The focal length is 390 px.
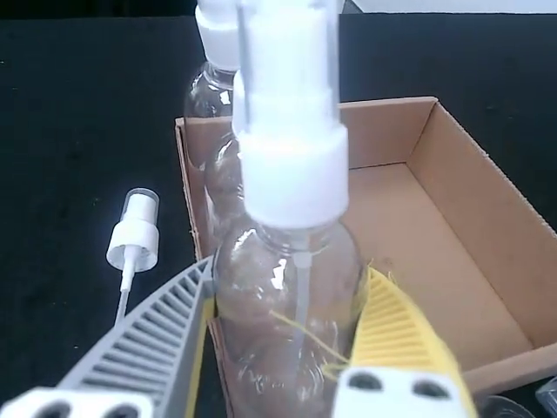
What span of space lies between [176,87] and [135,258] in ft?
0.554

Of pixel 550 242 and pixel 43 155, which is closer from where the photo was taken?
pixel 550 242

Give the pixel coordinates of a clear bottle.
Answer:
[283,339]

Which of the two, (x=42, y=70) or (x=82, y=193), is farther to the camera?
(x=42, y=70)

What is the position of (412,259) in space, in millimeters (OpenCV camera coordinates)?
(82, 32, 227)

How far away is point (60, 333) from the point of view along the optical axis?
18.2 cm

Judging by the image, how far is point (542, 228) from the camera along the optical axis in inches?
7.22

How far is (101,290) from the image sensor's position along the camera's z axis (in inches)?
7.77

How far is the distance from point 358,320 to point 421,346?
0.018m

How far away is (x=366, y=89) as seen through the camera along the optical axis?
0.343 m

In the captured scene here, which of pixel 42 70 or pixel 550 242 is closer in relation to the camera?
pixel 550 242

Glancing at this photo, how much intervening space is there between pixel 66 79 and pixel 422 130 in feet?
0.875

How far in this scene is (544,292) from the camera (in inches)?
7.31

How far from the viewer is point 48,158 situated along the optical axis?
25.3cm

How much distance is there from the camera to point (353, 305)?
0.102 meters

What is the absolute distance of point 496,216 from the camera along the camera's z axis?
20.9 centimetres

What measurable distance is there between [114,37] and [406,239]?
30.5 centimetres

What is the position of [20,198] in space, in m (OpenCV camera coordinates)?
(-0.143, -0.003, 0.230)
